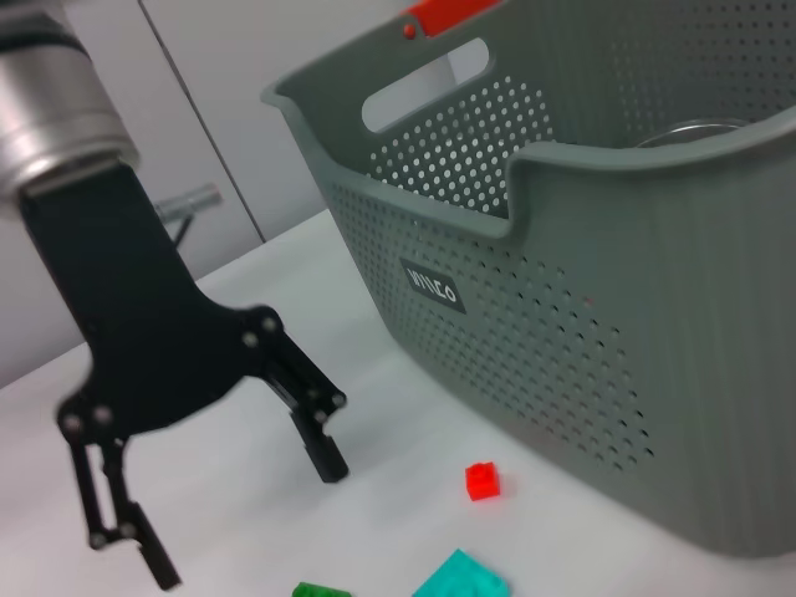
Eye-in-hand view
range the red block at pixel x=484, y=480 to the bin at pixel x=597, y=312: 15 cm
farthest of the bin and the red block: the red block
